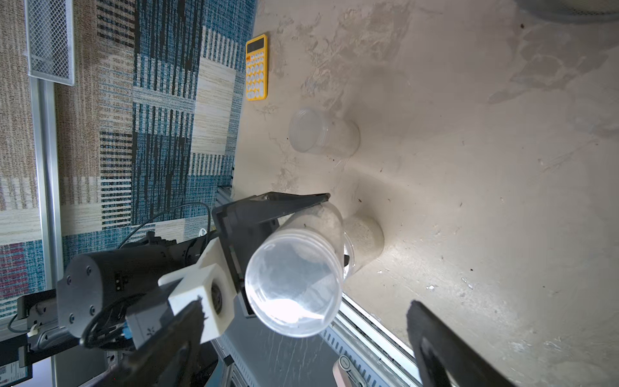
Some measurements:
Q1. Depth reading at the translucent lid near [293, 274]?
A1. About 116mm.

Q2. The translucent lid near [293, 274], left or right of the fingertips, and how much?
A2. Left: 7mm.

